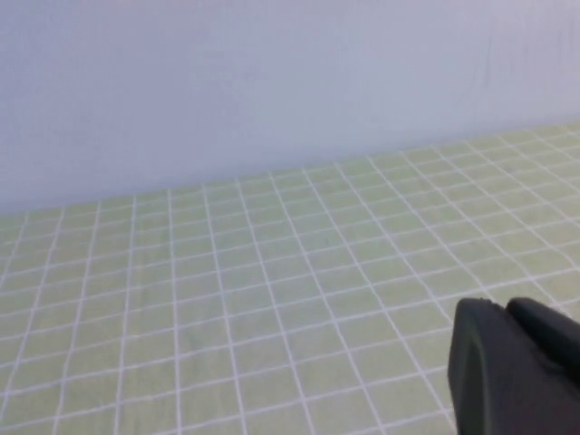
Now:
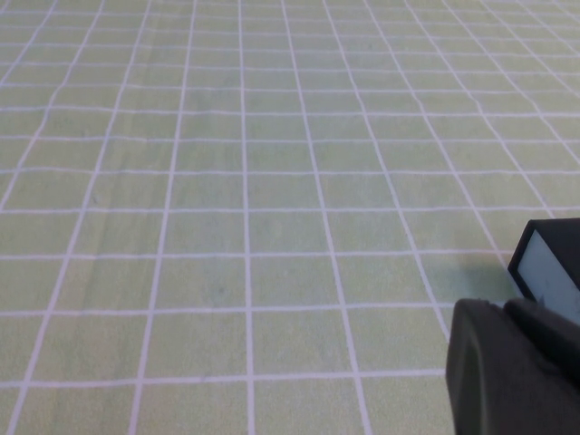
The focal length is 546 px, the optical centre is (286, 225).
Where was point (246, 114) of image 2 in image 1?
[234, 345]
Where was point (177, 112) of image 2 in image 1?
[173, 357]
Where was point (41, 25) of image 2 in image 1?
[41, 284]
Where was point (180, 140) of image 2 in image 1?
[181, 389]
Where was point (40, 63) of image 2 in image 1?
[48, 330]
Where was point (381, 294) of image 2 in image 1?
out of view
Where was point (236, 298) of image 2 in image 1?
out of view
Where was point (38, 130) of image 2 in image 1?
[58, 408]
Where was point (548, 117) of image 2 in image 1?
[489, 290]
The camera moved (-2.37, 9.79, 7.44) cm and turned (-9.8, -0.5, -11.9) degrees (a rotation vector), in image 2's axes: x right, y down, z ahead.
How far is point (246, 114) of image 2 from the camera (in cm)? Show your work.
In image 1: (234, 345)
Lens distortion: small
With the camera's turn undone = (234, 345) rotated by (9.8, 0.5, 11.9) degrees = (226, 238)
Parallax in y = 238 - 114 = 124 px
Pixels from centre = 238 - 225 = 13 px
Depth = (focal length × move down - pixels from centre × move ahead) / parallax = (546 × 9.79 - 13 × 7.44) / 124 = (5345.34 - 96.72) / 124 = 5248.62 / 124 = 42.3 cm
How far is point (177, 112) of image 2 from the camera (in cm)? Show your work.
In image 1: (173, 357)
Lens distortion: small
With the camera's turn undone = (173, 357) rotated by (9.8, 0.5, 11.9) degrees = (166, 237)
Parallax in y = 237 - 112 = 125 px
Pixels from centre = 237 - 225 = 12 px
Depth = (focal length × move down - pixels from centre × move ahead) / parallax = (546 × 9.79 - 12 × 7.44) / 125 = (5345.34 - 89.28) / 125 = 5256.06 / 125 = 42.0 cm
